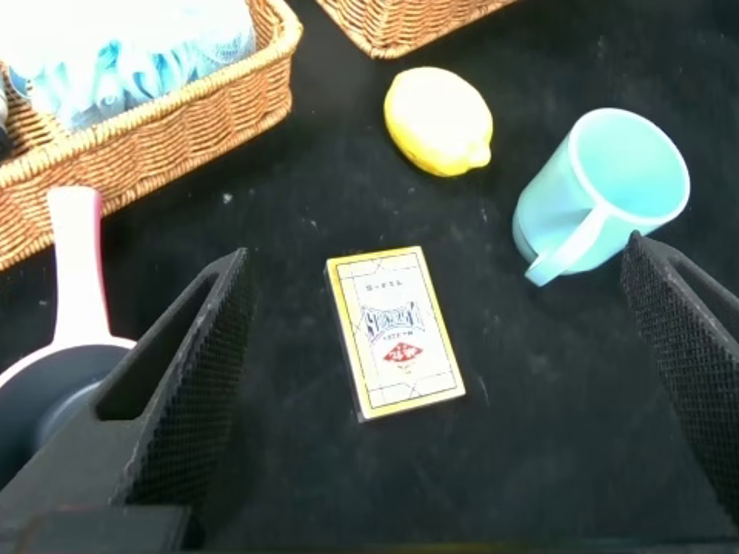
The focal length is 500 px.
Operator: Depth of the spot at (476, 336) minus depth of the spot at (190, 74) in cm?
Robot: The range offset of the spot at (476, 336) beyond the spot at (190, 74) is 4 cm.
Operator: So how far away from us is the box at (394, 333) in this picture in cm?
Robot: The box at (394, 333) sits 29 cm from the camera.
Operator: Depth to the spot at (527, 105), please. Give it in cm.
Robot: The z-distance from the camera to the spot at (527, 105) is 42 cm.
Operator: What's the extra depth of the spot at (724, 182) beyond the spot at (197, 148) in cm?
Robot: Behind the spot at (197, 148), at a greater camera distance, sits the spot at (724, 182), by 11 cm.
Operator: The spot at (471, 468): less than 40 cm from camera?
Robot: yes
